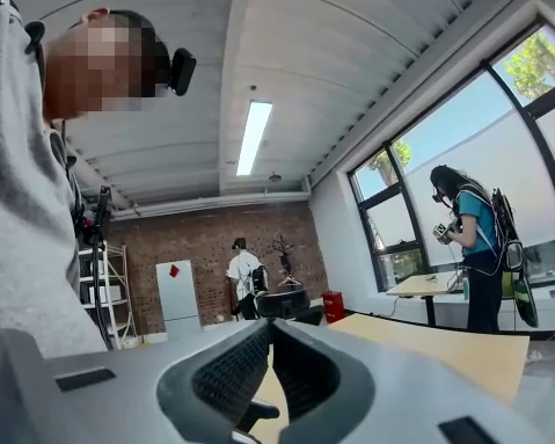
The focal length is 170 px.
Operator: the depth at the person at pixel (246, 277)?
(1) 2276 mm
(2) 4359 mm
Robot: (1)
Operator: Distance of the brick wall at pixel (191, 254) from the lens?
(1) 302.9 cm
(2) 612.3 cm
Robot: (1)
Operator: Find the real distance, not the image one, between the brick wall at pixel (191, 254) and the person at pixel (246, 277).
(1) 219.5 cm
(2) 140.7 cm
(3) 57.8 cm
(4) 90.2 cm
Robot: (2)
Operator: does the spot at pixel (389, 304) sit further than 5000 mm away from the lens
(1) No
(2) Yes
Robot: (1)
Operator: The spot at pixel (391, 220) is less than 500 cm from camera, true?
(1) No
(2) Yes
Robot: (2)
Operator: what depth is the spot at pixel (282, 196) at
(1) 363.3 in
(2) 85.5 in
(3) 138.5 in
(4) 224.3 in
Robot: (3)
